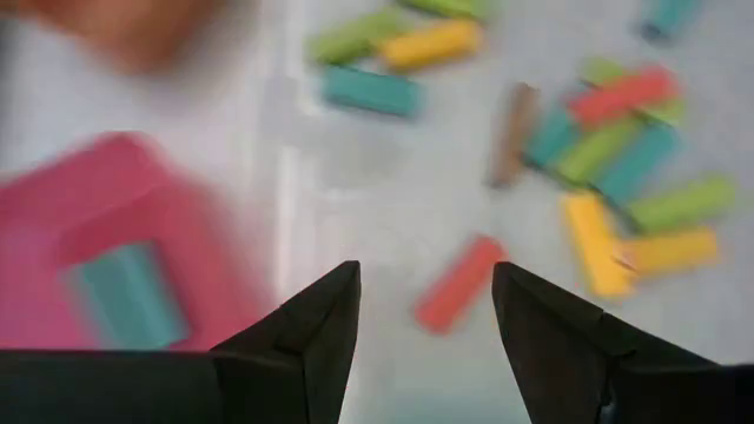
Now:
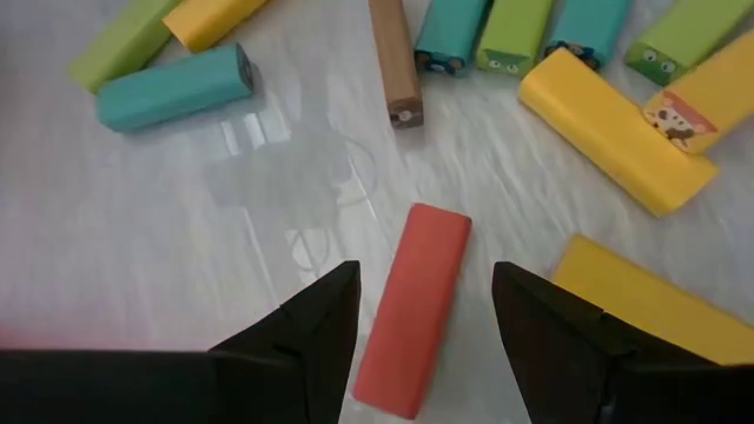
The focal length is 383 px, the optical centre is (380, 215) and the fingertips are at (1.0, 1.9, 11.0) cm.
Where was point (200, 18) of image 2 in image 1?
[405, 54]
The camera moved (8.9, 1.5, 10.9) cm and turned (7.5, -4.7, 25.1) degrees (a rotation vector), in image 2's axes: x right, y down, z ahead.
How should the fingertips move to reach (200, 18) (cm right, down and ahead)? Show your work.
In image 1: (405, 54)
Lens distortion: small
Corrected for the turn = (405, 54) rotated by (-7.5, 4.7, -25.1) degrees = (377, 106)
Parallax in x = 377 - 200 = 177 px
Pixels from centre = 377 - 380 = -3 px
Depth = (focal length × move right - pixels from centre × move ahead) / parallax = (383 × 8.9 - (-3) × 10.9) / 177 = (3408.7 - (-32.7)) / 177 = 3441.4 / 177 = 19.4 cm
Right of the camera = (x - centre x) × depth / focal length = (200 - 380) × 19.4 / 383 = -9.1 cm
Down from the camera = (y - centre y) × depth / focal length = (18 - 215) × 19.4 / 383 = -10.0 cm
From the fingertips = (right, down, depth) - fingertips = (-9.1, -10.0, 19.4) - (1.0, 1.9, 11.0) = (-10.1, -11.9, 8.4) cm
Between the fingers? no
